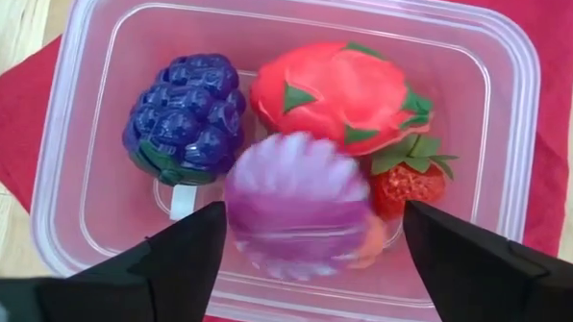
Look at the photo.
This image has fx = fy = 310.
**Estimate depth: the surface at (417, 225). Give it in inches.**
3.7

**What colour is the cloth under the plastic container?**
The cloth is red.

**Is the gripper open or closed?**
It's open.

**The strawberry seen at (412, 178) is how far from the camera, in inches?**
5.0

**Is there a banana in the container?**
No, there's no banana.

